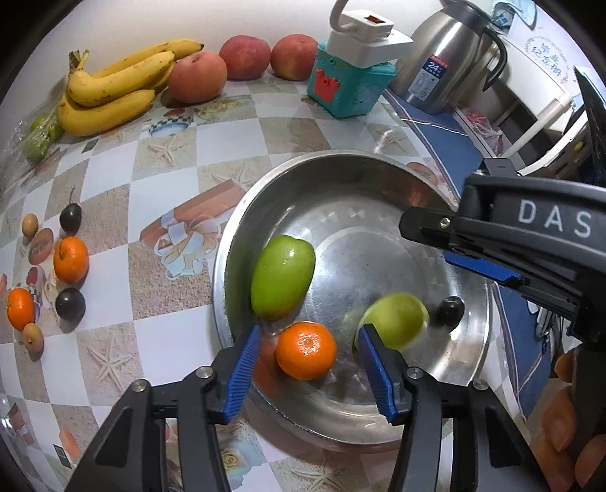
viewer distance to the round orange tangerine at [306, 351] = 5.0 in
the bowl at [242, 211] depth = 5.6 in
camera depth of the small round green fruit at [394, 320] = 5.4 in
point [176, 388] depth value = 2.6 in
which farther point [279, 333] vs point [450, 345] = Point [450, 345]
estimated 3D distance, the round orange tangerine at [306, 351] to the bowl at [242, 211] = 3.7 in
d(the small round green fruit at [394, 320], the round steel basin at [459, 359]) = 3.9 in
